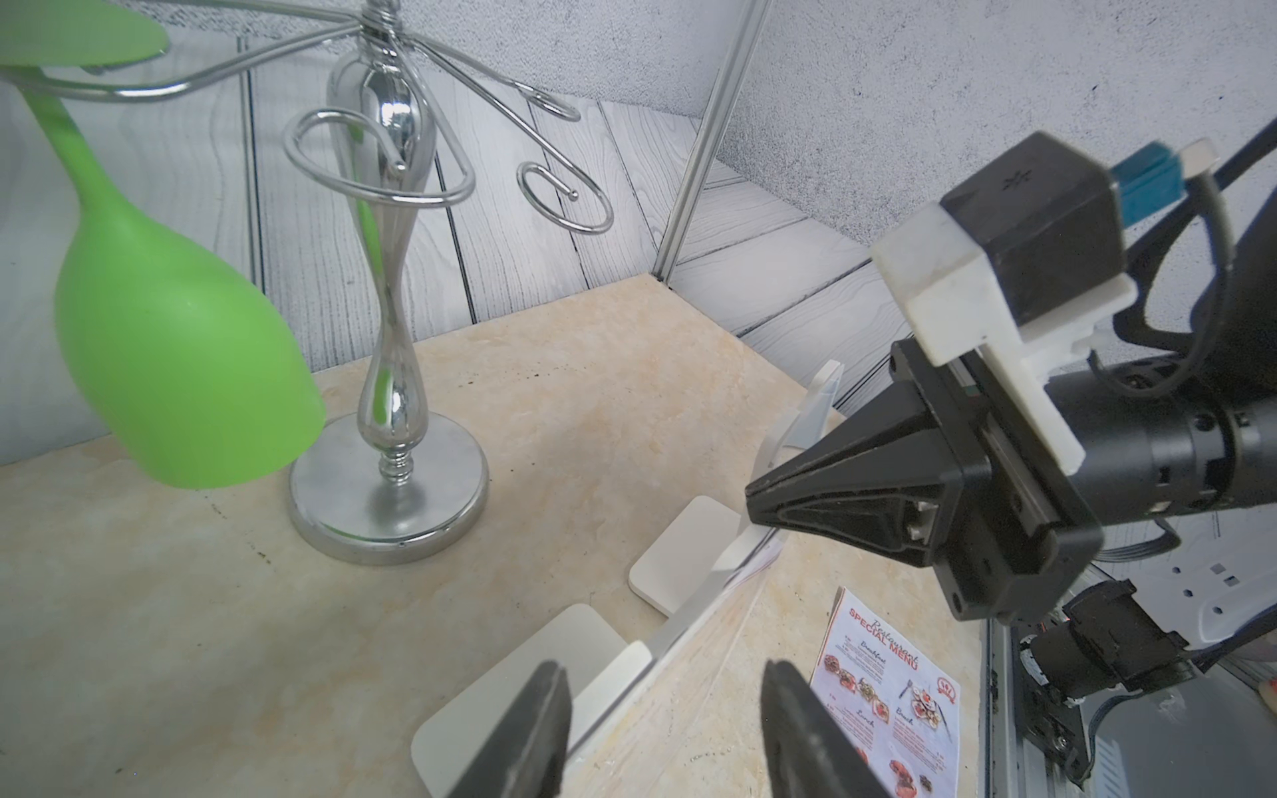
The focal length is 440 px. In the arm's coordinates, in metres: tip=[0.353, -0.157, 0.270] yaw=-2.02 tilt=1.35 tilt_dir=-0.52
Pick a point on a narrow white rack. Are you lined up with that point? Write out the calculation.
Narrow white rack: pixel (546, 642)
Where the gripper would land if lowered vertically: (592, 757)
Gap right in the picture ≈ -0.001 m
Gap up in the picture ≈ 0.119 m
Picture right, in the arm's axes = (cos(yaw), sin(yaw)) = (cos(-2.02), sin(-2.02)) = (-0.434, -0.901)
Picture up, in the arm's axes = (-sin(yaw), cos(yaw)) = (0.901, -0.434)
Move = gap right × picture right + gap up × picture up = -0.001 × (-0.434, -0.901) + 0.119 × (0.901, -0.434) = (0.108, -0.051) m
Target = tip + move = (0.353, -0.157) + (0.108, -0.051) = (0.461, -0.208) m
Length of the move = √(0.108² + (-0.051)²) = 0.119 m
Lined up (within 0.02 m)? 0.119 ≥ 0.02, so no
